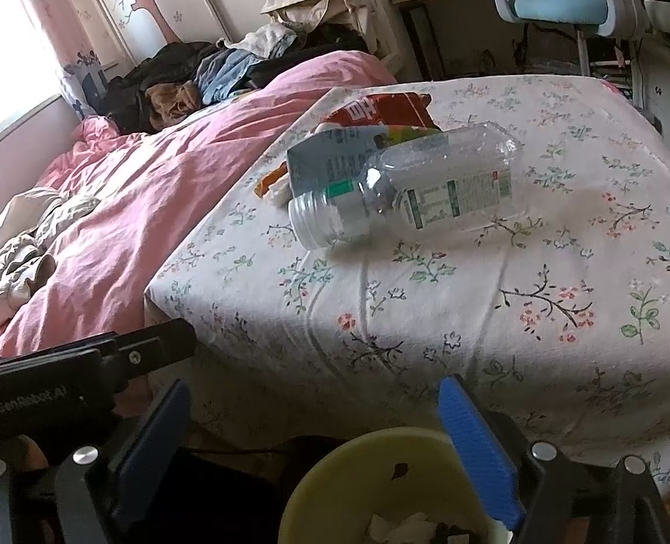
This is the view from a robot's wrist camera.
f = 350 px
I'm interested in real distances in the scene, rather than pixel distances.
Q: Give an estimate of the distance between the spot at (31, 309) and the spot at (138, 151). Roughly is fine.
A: 66 cm
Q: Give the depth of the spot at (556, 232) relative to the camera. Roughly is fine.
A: 20 cm
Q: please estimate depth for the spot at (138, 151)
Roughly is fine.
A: 82 cm
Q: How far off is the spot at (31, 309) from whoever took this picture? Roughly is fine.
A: 30 cm
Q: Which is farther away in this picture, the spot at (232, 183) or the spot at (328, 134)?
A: The spot at (232, 183)
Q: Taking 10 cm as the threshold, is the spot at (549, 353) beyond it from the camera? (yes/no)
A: Yes
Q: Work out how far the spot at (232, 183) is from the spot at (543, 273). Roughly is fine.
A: 38 cm
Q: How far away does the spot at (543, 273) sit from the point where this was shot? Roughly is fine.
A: 18 cm
